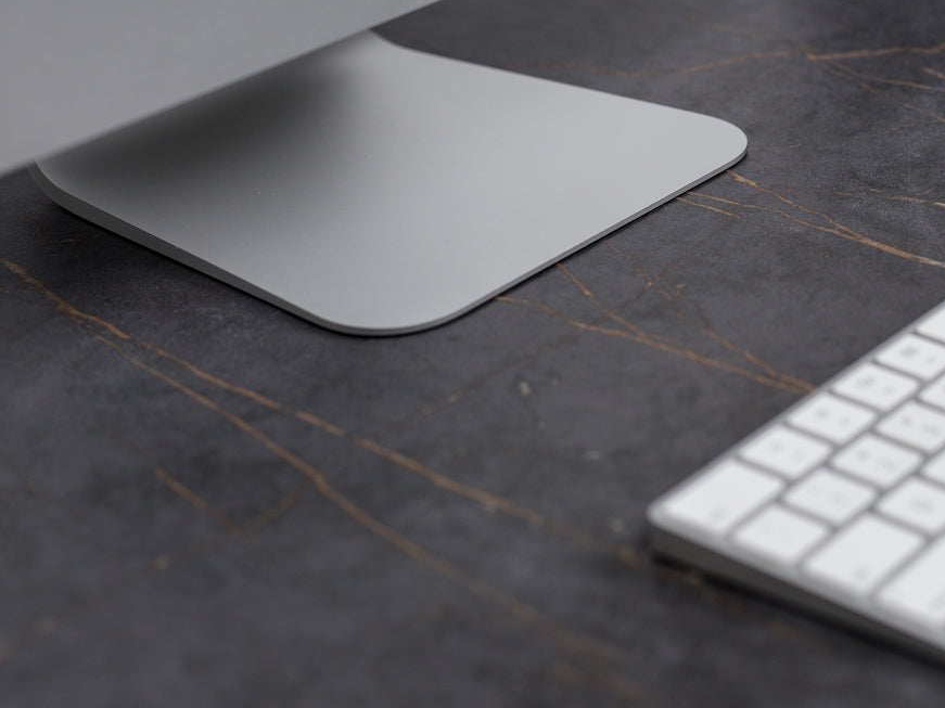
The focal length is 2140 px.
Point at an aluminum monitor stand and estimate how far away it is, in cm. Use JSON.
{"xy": [383, 182], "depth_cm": 66.2}
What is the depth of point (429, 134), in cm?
69.2
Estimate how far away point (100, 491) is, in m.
0.553
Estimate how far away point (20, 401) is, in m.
0.586
